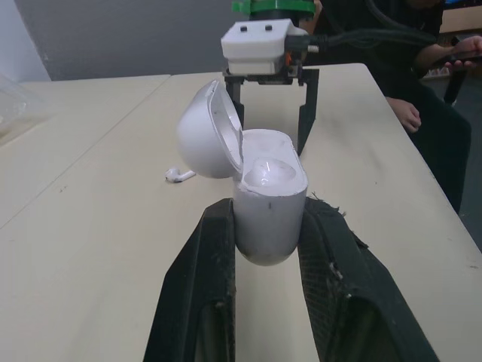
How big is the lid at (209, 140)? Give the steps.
True size ≈ 2.8 cm
Endpoints: (209, 83), (209, 176)
Size in pixels = 176 − 83 = 93 px
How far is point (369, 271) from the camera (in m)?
0.062
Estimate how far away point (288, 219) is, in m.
0.079
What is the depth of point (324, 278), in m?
0.065
